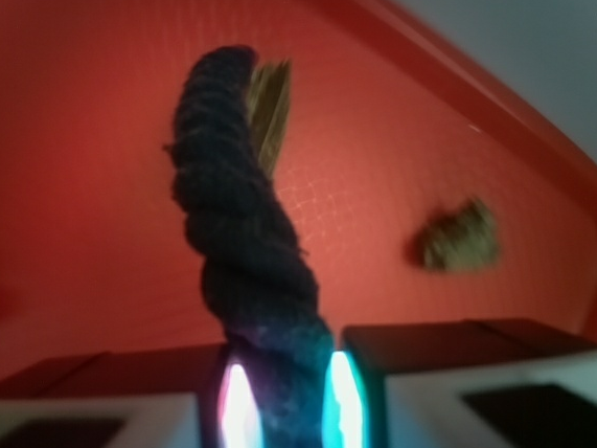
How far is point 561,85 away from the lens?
19.9 centimetres

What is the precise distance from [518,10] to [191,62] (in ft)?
0.624

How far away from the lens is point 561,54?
20.0cm

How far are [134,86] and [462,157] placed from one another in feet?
0.557

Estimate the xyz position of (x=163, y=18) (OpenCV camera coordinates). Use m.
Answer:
(-0.063, -0.096, 0.156)

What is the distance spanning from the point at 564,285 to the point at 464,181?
94 mm

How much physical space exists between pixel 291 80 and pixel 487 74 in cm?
10.7

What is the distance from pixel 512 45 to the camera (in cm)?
19.1

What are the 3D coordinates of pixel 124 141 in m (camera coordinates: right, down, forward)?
(-0.078, -0.037, 0.153)

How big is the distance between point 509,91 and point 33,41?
24.0cm

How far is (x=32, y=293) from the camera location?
0.143 m

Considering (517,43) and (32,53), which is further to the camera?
(517,43)

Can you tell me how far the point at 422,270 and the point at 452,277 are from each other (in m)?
0.019

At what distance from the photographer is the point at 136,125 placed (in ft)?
0.505

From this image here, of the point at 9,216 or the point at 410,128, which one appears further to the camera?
the point at 410,128

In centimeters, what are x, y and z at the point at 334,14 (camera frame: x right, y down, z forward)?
(1.8, -10.4, 17.0)

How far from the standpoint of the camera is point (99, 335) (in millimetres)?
149

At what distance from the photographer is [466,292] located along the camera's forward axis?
18.8cm

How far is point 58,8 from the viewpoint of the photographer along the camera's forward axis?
146 millimetres

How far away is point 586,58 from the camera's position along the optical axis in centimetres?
20.5

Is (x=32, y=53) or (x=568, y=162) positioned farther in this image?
(x=568, y=162)
